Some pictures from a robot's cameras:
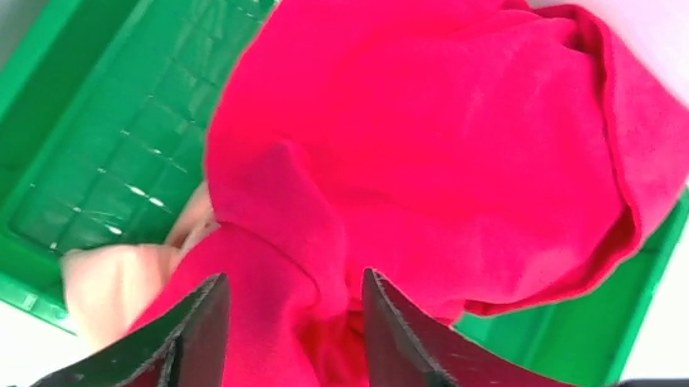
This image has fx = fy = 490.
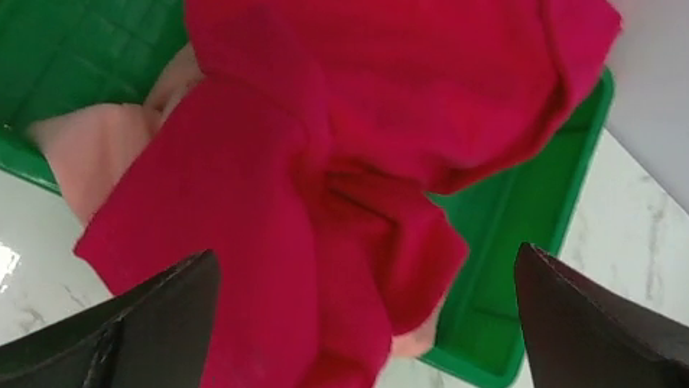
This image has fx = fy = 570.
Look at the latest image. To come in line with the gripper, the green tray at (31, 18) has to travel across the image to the right.
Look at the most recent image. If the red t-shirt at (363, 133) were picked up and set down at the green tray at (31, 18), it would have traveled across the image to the left.
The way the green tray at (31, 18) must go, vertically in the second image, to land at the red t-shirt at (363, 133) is down.
